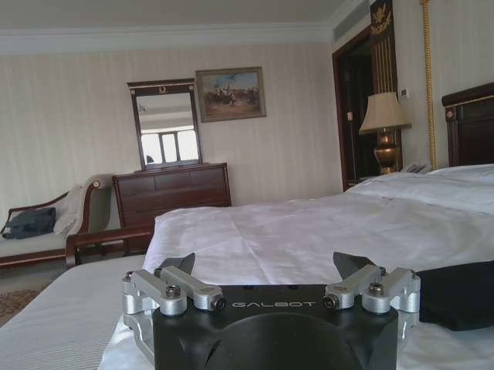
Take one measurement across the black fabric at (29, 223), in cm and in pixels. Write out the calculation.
Physical size: about 26.2 cm
Edges: (27, 210), (31, 236)
Size in pixels = sqrt((31 - 27)^2 + (236 - 210)^2) = 26 px
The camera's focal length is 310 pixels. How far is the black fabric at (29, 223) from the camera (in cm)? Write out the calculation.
Distance = focal length * physical size / size in pixels = 310 * 26.2 / 26 = 312.4 cm
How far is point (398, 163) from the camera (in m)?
2.846
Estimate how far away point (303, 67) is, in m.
3.842
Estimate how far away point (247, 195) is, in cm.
381.3
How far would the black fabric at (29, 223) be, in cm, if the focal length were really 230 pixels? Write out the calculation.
Distance = focal length * physical size / size in pixels = 230 * 26.2 / 26 = 231.8 cm
